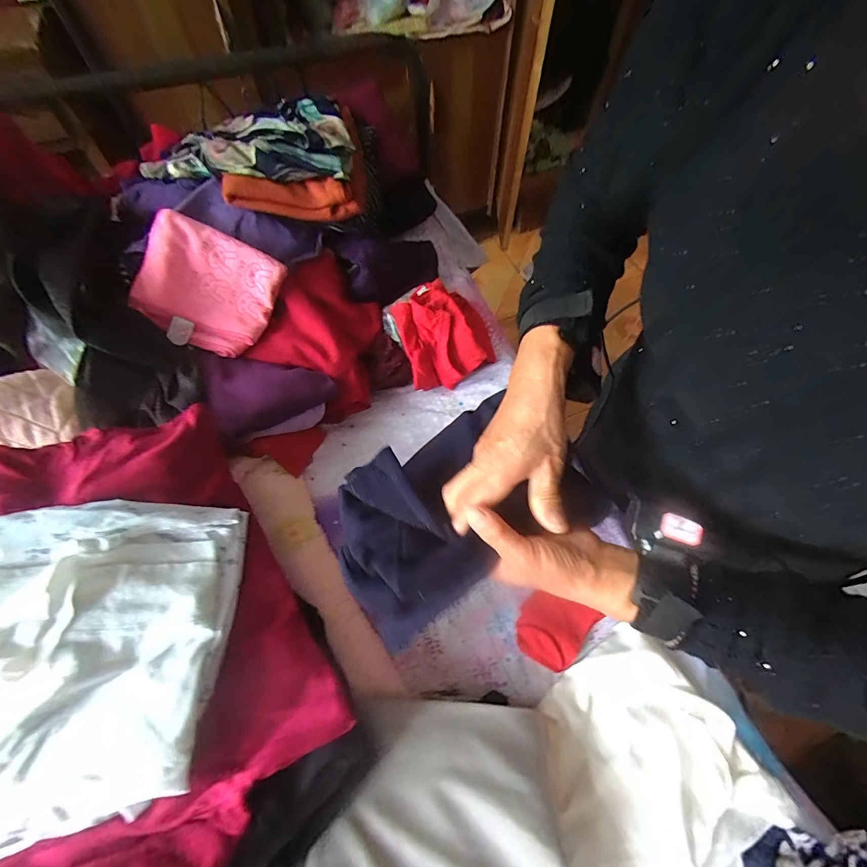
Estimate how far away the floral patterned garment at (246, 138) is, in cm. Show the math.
Opposite edges: (139, 165), (351, 161)
Real span ≈ 37.6 cm
Span in pixels = √((351 − 139)² + (165 − 161)²) = 212 px
Focal length ≈ 390 px
Distance from the camera = focal length × real span ÷ span in pixels = 390 × 37.6 ÷ 212 = 69.2 cm
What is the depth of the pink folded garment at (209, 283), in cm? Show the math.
Opposite edges: (141, 262), (270, 321)
Real span ≈ 22.1 cm
Span in pixels = √((270 − 141)² + (321 − 262)²) = 142 px
Distance from the camera = focal length × real span ÷ span in pixels = 390 × 22.1 ÷ 142 = 60.7 cm
